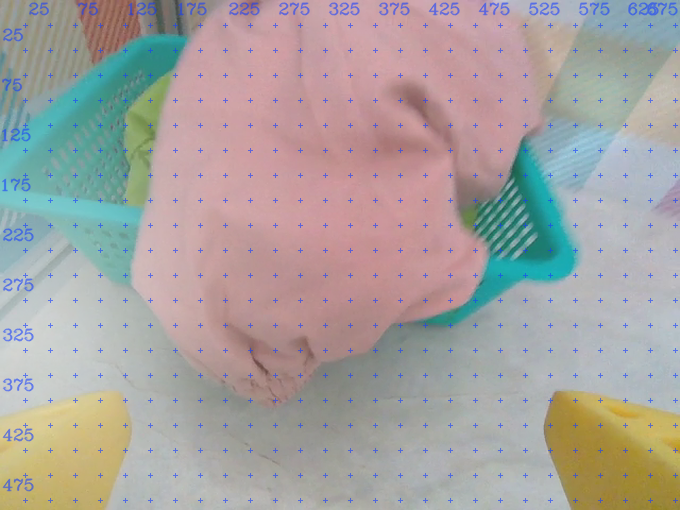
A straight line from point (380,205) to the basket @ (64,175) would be 22 cm long.
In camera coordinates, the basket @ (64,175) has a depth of 27 cm.
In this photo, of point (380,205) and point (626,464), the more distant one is point (380,205).
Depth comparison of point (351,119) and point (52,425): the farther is point (351,119).
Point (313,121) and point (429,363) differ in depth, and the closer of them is point (313,121).
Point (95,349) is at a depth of 28 cm.
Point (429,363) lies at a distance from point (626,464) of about 24 cm.
